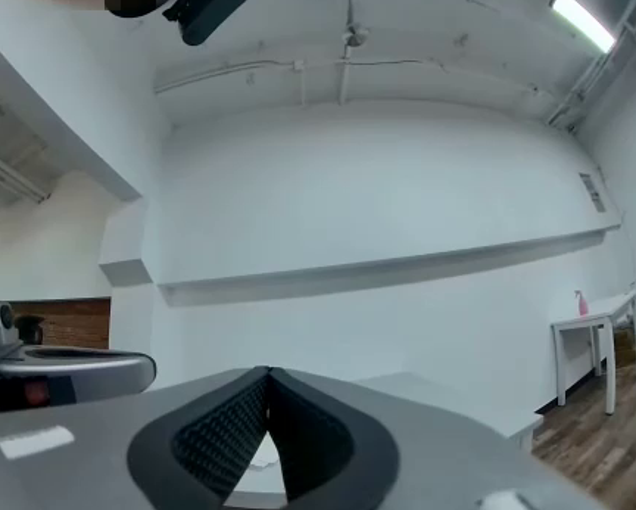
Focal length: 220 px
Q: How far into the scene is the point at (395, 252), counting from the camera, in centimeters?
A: Its depth is about 146.3 centimeters.
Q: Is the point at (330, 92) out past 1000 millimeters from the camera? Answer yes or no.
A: yes
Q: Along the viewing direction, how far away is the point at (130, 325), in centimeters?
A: It's about 115.5 centimeters away.
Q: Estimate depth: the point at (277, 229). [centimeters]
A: 147.5 centimeters.
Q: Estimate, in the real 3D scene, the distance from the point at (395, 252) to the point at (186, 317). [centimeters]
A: Roughly 153.0 centimeters.
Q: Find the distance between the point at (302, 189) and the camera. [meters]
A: Its depth is about 1.590 meters.
